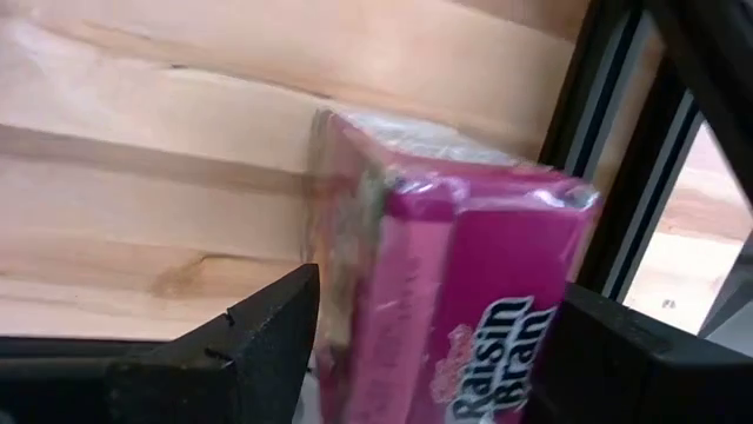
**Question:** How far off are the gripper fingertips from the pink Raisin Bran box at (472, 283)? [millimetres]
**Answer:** The pink Raisin Bran box at (472, 283) is 45 millimetres away.

